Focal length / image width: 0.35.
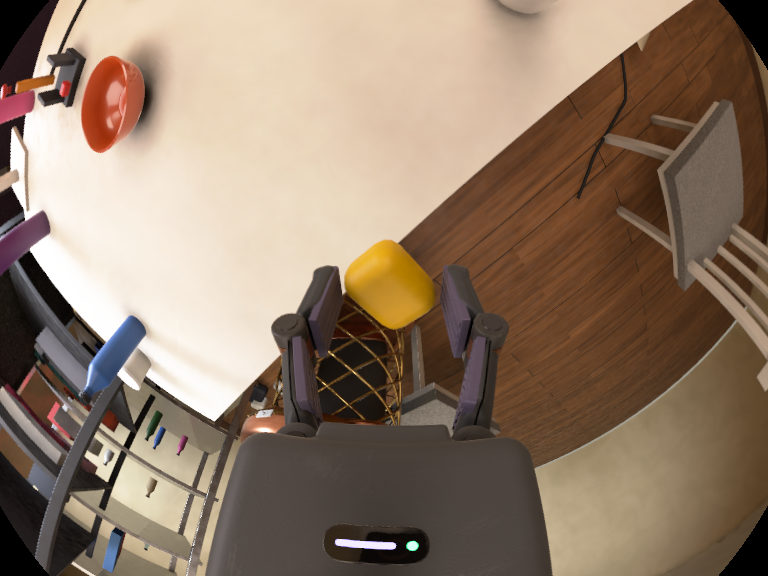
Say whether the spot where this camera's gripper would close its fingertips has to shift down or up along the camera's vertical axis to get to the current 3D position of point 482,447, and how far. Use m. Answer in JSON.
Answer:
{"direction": "down", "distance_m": 0.030}

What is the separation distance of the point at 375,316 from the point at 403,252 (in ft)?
0.119

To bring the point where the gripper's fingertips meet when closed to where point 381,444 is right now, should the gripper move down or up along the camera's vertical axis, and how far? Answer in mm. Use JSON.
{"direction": "down", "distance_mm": 30}

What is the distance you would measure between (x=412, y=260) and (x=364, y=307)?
3.4 cm

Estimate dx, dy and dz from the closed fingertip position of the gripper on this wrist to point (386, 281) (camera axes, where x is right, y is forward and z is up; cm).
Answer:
(-0.2, -1.3, 0.8)

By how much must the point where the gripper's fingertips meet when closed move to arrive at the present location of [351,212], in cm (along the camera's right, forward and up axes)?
(-3.8, 13.5, 8.4)

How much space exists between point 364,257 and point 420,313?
0.132 ft

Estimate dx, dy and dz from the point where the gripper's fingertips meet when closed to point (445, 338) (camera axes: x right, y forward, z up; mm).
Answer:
(336, 1290, -274)

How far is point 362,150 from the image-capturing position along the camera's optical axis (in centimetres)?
23.4

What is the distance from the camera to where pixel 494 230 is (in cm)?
105.7

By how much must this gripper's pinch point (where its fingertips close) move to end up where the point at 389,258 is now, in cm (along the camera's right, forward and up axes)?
(-0.1, -1.6, 1.8)

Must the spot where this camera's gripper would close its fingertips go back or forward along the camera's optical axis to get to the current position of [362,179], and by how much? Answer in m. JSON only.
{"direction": "forward", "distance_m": 0.114}

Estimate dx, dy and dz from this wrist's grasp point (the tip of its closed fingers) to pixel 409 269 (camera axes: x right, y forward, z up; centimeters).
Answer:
(0.9, -1.2, 1.3)

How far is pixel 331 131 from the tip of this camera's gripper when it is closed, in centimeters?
18.6

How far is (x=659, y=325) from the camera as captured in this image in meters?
1.363

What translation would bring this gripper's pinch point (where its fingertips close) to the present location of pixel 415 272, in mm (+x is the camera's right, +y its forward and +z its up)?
(12, -9, 12)

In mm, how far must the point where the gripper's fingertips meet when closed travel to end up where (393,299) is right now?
8

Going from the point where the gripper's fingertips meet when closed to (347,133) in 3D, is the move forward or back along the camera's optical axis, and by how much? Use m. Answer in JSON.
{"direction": "forward", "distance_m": 0.088}

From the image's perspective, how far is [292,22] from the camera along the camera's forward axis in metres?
0.153

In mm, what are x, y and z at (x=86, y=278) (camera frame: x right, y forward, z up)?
(-701, 341, 22)
